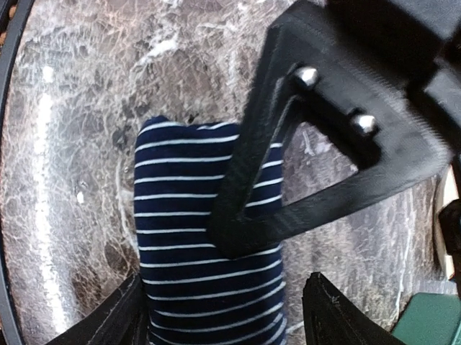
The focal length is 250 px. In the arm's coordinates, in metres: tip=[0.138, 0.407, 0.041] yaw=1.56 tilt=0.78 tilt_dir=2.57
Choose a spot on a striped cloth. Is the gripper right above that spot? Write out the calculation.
Striped cloth: at (209, 298)
Going straight down, the gripper lands at: (224, 297)
Error right in the image ≈ -0.012 m
Error up in the image ≈ 0.006 m
Image right, in the arm's axes = (cos(yaw), sin(yaw)) = (cos(1.56), sin(1.56)) = (0.011, 1.000)
Image up, in the arm's axes = (-sin(yaw), cos(yaw)) = (-1.000, 0.011)
Move = error right × image right + error up × image up = -0.012 × (0.011, 1.000) + 0.006 × (-1.000, 0.011) = (-0.006, -0.012) m
New position = tip + move = (0.138, 0.407) + (-0.006, -0.012) = (0.132, 0.395) m
Length of the move = √((-0.006)² + (-0.012)²) = 0.013 m
Lined up (within 0.02 m)? 0.013 < 0.02, so yes
